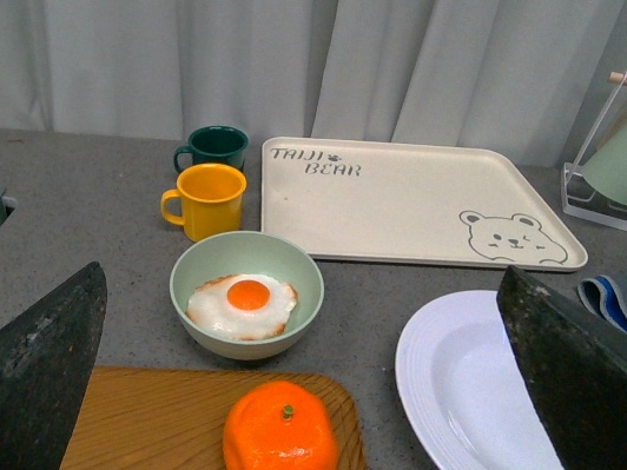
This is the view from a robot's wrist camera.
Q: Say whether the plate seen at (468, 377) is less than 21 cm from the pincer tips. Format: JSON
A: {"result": false}
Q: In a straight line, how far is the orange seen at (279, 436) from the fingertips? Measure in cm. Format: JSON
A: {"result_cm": 22.6}
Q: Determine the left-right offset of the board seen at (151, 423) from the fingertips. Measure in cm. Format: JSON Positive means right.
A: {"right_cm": -8.7}
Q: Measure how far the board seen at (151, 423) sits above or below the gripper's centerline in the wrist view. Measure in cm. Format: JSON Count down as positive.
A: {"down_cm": 25.3}
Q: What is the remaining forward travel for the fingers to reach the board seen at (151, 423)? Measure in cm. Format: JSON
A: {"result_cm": 13.6}
